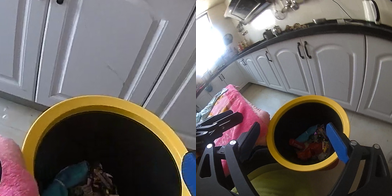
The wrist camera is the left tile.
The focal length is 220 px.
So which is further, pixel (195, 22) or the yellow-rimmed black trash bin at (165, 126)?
pixel (195, 22)

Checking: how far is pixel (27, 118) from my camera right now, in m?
0.921m

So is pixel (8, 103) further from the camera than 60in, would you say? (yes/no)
no

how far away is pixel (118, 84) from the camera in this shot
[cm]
74.9cm

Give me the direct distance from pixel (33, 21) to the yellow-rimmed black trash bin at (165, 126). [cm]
49.3cm

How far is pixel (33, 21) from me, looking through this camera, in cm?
63.3cm

